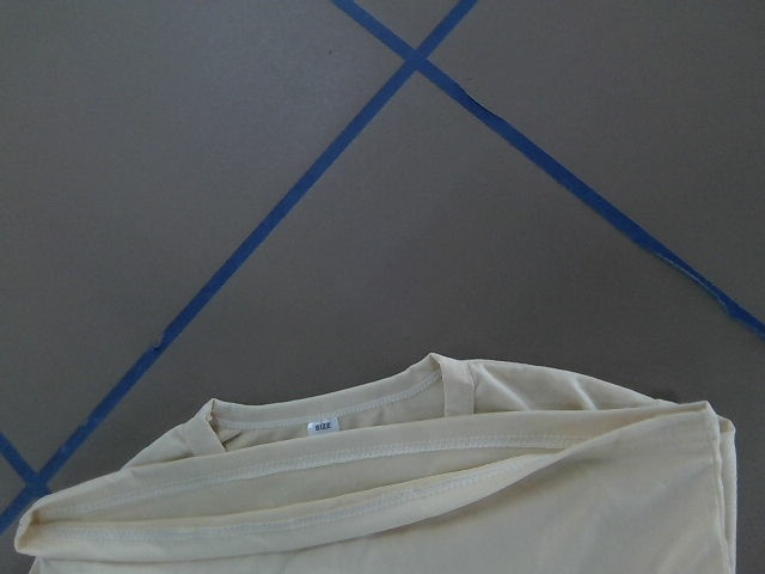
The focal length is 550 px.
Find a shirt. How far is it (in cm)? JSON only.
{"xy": [447, 465], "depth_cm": 34.1}
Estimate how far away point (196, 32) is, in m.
0.408
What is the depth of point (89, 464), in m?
0.376
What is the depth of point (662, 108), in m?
0.348
